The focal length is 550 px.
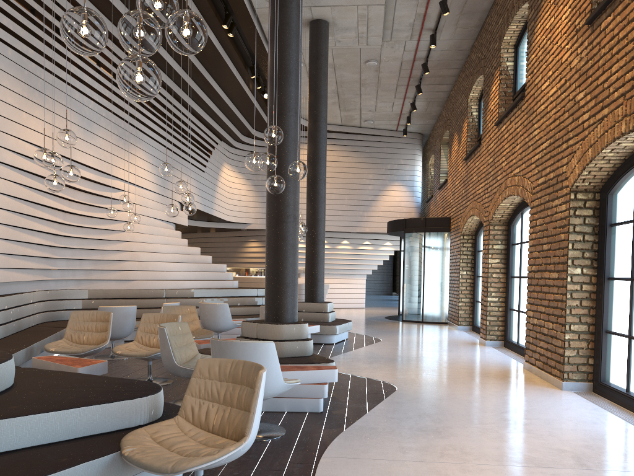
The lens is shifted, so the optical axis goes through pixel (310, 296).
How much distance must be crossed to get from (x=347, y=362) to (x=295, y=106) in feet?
11.8

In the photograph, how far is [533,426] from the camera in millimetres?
4615

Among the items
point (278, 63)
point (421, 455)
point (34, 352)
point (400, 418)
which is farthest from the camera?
point (34, 352)

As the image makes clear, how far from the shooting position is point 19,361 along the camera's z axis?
5.92 m

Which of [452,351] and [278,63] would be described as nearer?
[278,63]

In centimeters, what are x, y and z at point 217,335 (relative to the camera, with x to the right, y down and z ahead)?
(-169, 69, 983)

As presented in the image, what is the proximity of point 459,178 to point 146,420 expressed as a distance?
1137 centimetres

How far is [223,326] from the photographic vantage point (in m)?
8.89

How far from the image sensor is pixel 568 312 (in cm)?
605

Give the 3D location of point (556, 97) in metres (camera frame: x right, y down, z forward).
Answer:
(2.93, -2.37, 6.50)

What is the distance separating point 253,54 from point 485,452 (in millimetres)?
10756

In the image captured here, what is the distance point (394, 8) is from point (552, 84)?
454cm

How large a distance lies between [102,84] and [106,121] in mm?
597

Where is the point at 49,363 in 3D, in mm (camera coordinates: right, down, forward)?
(-2518, 640, 5269)

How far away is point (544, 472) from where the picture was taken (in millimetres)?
3518

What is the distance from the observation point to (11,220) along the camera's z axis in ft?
22.6

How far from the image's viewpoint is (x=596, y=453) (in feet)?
12.9

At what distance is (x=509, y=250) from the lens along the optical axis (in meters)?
9.62

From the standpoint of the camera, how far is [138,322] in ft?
31.8

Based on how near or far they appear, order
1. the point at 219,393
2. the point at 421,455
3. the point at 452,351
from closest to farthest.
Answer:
the point at 219,393
the point at 421,455
the point at 452,351

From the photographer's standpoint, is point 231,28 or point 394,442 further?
point 231,28

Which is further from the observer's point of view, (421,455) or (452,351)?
(452,351)

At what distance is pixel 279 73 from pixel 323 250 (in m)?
4.83
